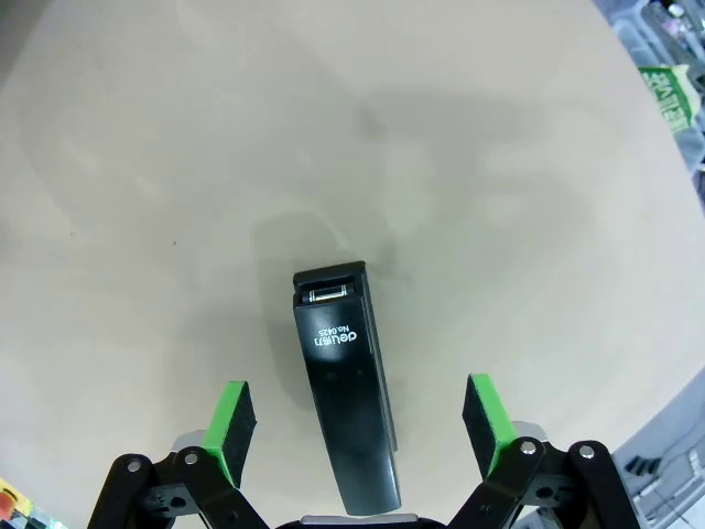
### Depth comparison between the surface at x=466, y=85 and the surface at x=549, y=295: which is farther?
the surface at x=549, y=295

### Which has the larger depth value, the surface at x=220, y=229 or the surface at x=565, y=489?
the surface at x=220, y=229

### The surface at x=156, y=246 is less than 10 in from camera, true? Return a boolean.
true

### Depth estimate for the surface at x=111, y=353, please. Use inches.
approximately 7.4 in

### From the camera, how far is the surface at x=362, y=493? Use inches.
approximately 6.3 in

### Straight-line distance, the surface at x=220, y=229 to the surface at x=362, y=493? Use inches.
approximately 5.2 in

